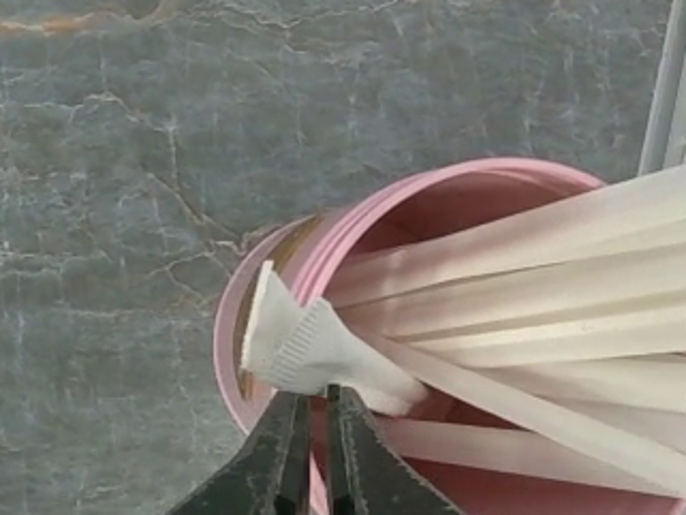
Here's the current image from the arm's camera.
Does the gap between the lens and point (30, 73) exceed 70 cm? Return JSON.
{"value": false}
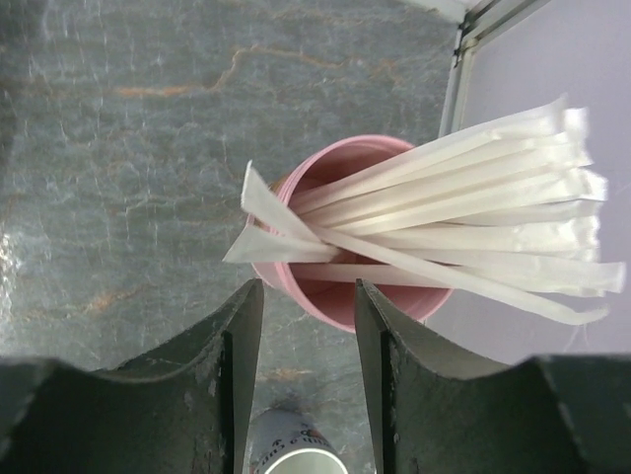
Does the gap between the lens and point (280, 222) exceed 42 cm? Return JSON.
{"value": false}
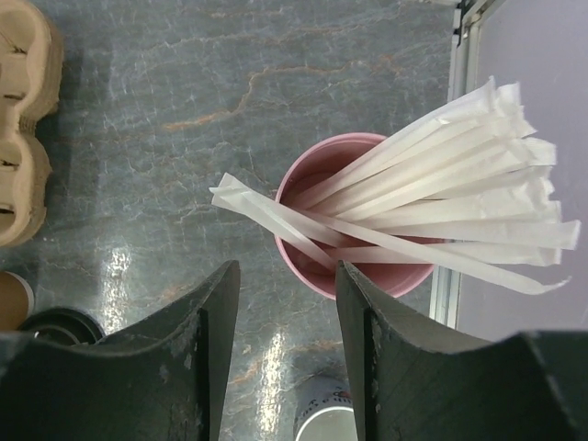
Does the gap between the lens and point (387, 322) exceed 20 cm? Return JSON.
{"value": false}
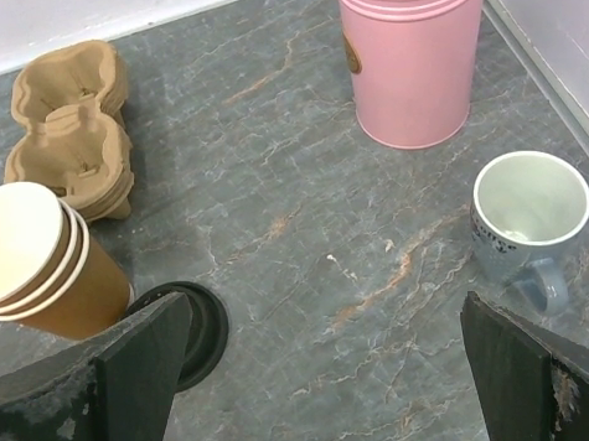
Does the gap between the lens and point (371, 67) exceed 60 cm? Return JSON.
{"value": false}
